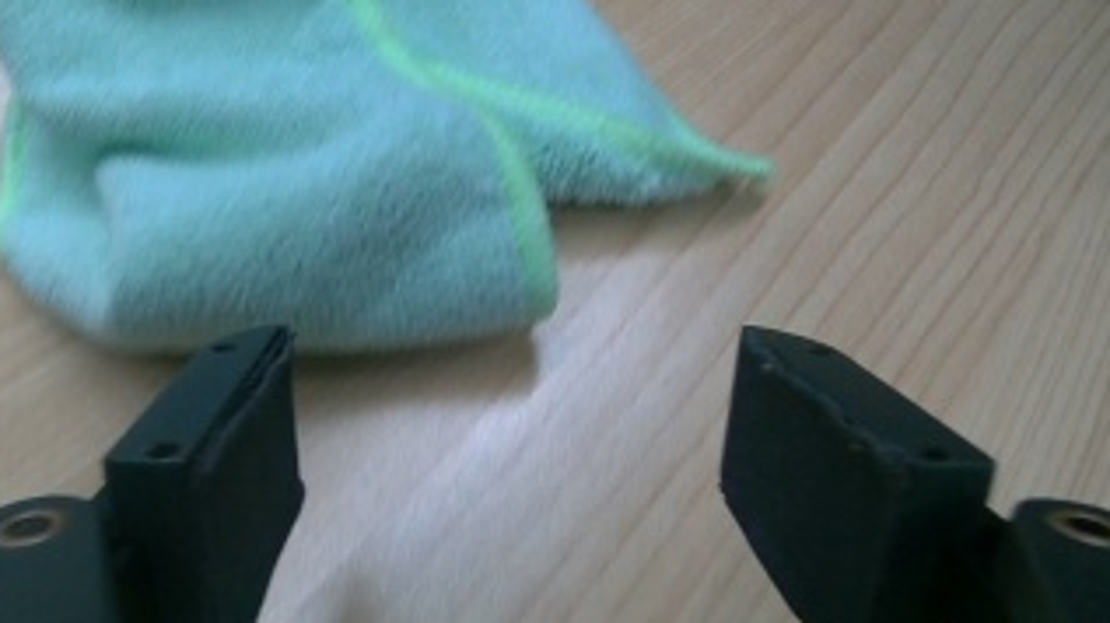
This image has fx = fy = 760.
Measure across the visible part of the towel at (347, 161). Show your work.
Actual span ≈ 17.7 cm
Edge pixels: (5, 161), (765, 161)
Apparent span = 765 - 5 = 760 px
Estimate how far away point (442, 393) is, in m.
0.156
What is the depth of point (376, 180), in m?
0.149
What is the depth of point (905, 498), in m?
0.072
